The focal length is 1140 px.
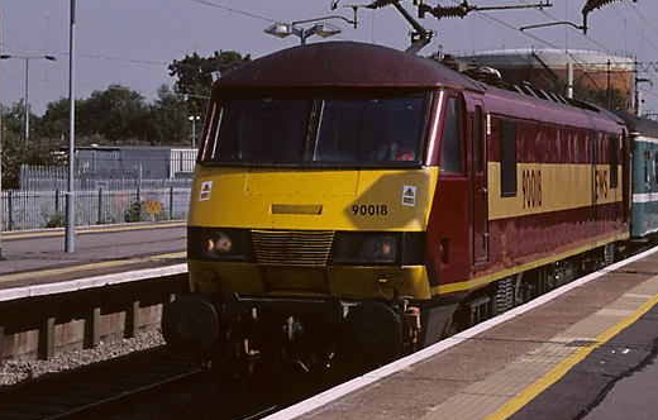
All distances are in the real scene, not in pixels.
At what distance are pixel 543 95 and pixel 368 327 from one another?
7.58m

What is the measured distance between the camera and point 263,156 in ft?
37.7

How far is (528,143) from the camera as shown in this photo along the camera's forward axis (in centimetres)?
1449

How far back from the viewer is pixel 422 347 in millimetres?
11517

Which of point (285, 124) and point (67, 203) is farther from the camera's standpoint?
point (67, 203)

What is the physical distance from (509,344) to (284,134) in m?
3.11

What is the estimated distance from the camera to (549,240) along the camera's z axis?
1604 cm

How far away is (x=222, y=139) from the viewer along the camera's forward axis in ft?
38.7

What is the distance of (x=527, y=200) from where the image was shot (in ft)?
47.3

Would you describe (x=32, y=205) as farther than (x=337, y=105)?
Yes

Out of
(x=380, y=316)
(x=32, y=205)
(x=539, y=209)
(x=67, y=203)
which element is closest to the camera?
(x=380, y=316)

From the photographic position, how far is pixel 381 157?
441 inches

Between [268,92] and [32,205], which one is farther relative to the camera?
[32,205]

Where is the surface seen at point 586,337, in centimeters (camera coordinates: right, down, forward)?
(272, 135, 1192)

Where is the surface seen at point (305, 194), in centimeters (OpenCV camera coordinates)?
(-22, -15, 1101)

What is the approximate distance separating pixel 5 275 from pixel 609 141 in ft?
36.0

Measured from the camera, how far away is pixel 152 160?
6452 centimetres

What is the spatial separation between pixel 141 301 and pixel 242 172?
8.11 metres

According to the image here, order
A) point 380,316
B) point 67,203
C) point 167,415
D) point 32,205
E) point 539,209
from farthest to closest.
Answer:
point 32,205
point 67,203
point 539,209
point 167,415
point 380,316

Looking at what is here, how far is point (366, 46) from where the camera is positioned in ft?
39.5

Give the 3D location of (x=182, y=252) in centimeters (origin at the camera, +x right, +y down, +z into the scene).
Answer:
(-311, 90, 2446)

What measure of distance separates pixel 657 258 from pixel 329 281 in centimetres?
1350

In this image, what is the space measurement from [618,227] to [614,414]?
14.3 metres
